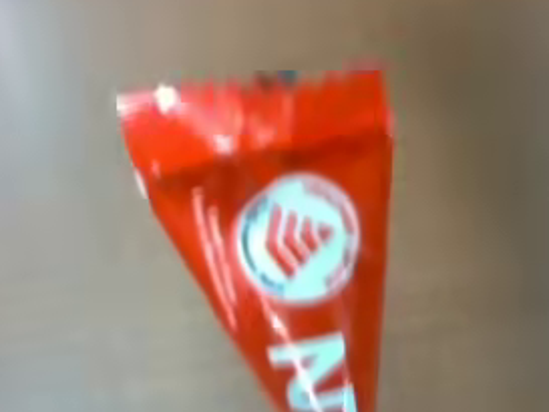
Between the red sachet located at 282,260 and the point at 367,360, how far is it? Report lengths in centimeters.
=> 1.7 centimeters
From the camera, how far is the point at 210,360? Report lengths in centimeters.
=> 16.9 centimeters
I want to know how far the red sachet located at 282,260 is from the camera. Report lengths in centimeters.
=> 7.5 centimeters
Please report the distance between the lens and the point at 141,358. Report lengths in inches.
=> 6.7 inches
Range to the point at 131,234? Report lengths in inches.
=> 6.3 inches
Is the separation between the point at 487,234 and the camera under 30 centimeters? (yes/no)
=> Yes
